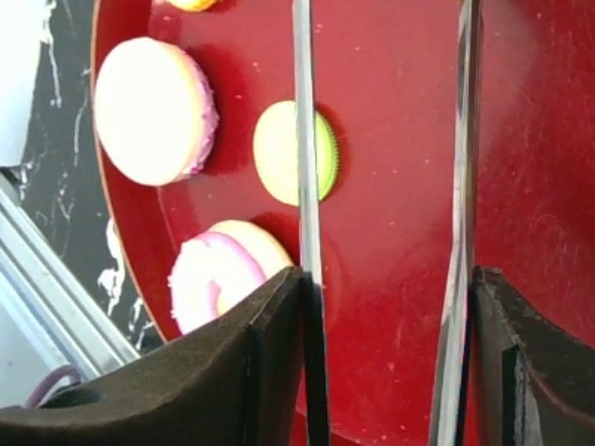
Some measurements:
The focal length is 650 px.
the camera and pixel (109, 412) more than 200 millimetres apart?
nope
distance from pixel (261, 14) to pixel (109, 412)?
246 millimetres
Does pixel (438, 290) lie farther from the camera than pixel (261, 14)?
nope
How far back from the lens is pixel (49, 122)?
451 millimetres
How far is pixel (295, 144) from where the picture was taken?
275 millimetres
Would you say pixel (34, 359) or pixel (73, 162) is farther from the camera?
pixel (34, 359)
